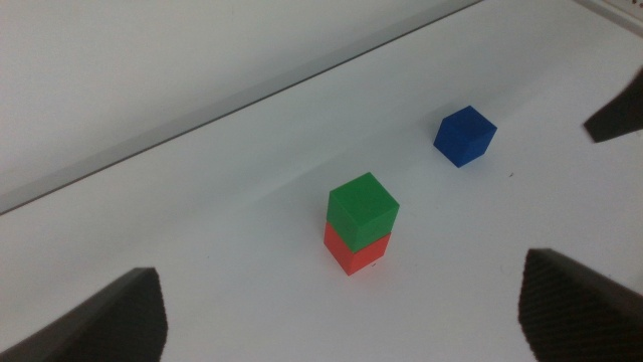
which is nearer, the point at 86,319 or the point at 426,207
Reply in plain English.
The point at 86,319 is closer to the camera.
camera to the blue cube near 465,135 distance pls
Roughly is fine. Reply in plain English.
Somewhere near 23 inches.
Is the point at 551,252 further back in the scene than the point at 402,247?
no
Less than 13 inches between the lens and the point at 299,52?
no
